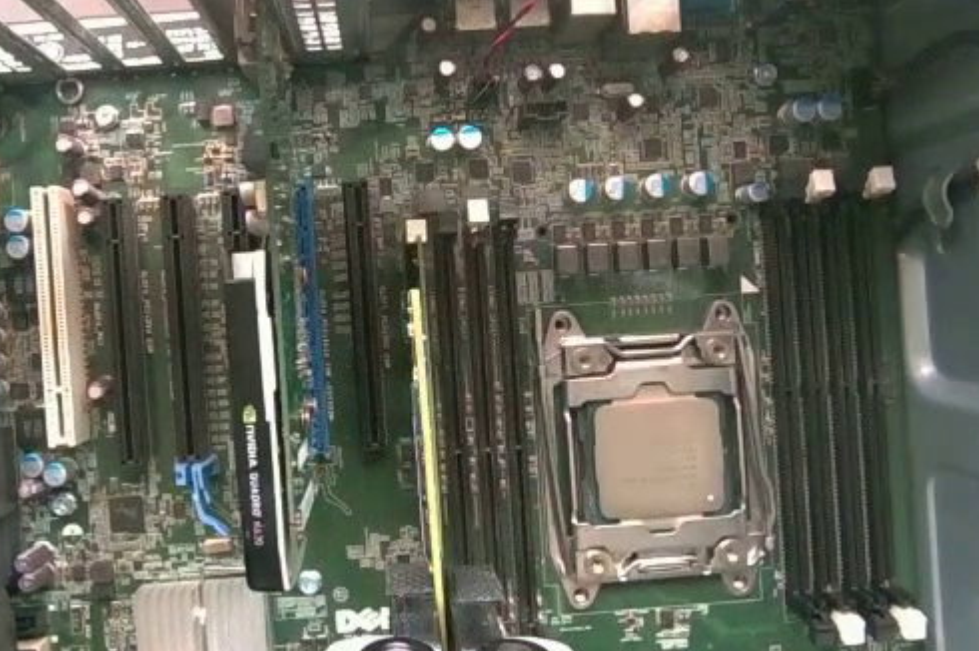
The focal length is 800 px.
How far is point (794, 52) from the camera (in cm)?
27.6
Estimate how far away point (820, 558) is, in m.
0.271
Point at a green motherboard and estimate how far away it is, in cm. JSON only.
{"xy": [604, 204], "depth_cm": 27.4}
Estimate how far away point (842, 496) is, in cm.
27.2
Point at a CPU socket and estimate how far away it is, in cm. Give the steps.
Pixel: (654, 460)
Edges: (646, 335), (664, 578)
Size in pixels = sqrt((664 - 646)^2 + (578 - 335)^2) = 244 px
Physical size ≈ 8.4 cm
Depth = focal length * physical size / size in pixels = 800 * 8.4 / 244 = 27.5 cm
